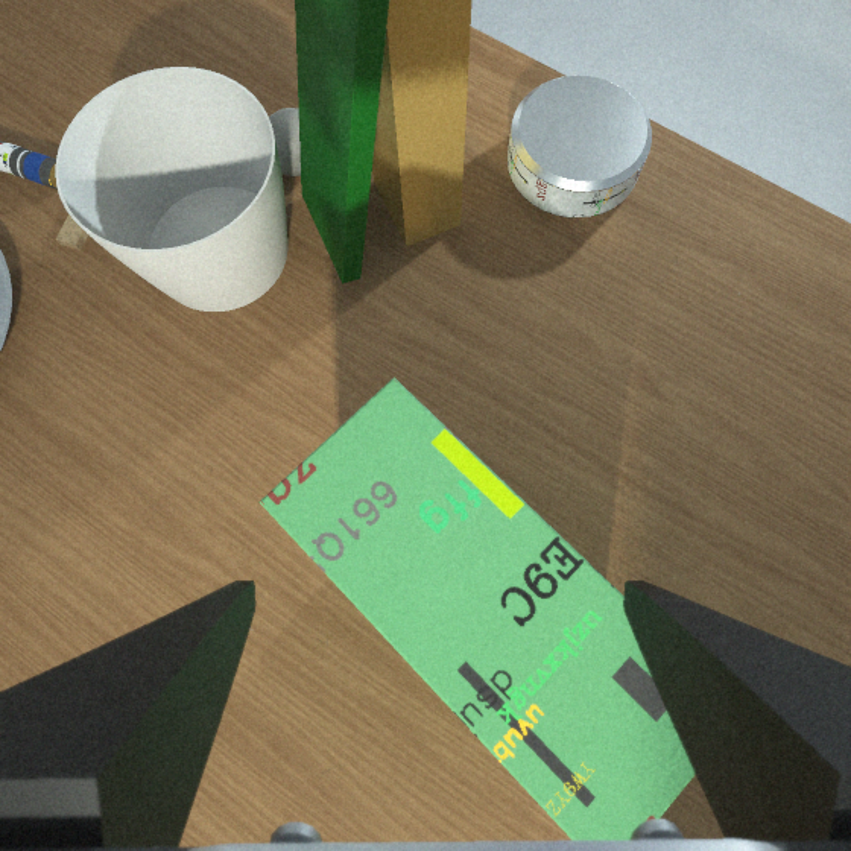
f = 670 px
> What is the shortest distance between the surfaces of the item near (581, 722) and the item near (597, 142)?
8 inches
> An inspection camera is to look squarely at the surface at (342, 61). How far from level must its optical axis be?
10 deg
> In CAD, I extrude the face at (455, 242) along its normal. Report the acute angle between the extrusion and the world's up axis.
0 deg
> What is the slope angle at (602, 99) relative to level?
0 deg
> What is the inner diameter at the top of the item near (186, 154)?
4 inches
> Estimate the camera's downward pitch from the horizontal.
73 deg
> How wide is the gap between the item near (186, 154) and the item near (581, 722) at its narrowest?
6 inches
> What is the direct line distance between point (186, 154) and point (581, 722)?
15 inches
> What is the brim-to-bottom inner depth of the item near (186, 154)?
3 inches
